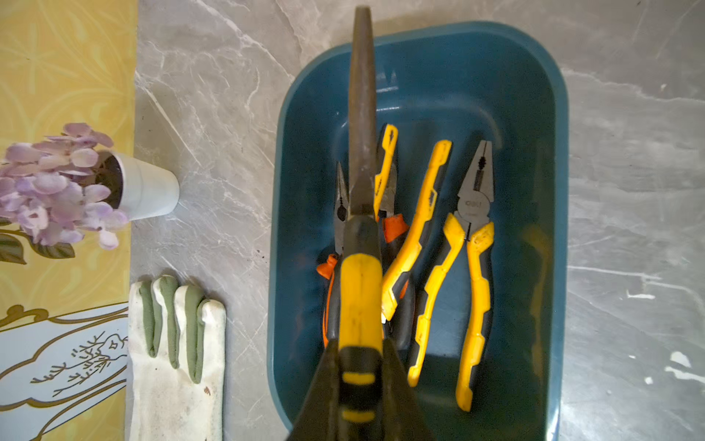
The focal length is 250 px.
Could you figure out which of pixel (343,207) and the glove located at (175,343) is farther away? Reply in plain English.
The more distant is the glove located at (175,343).
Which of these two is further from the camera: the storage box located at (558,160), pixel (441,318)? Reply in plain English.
That's pixel (441,318).
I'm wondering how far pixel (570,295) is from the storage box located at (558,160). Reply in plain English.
I'd say 10.6 cm.
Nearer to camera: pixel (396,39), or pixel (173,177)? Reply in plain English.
Pixel (396,39) is nearer the lens.
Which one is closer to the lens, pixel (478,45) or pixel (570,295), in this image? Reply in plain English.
pixel (478,45)
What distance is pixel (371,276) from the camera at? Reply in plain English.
7.6 cm.
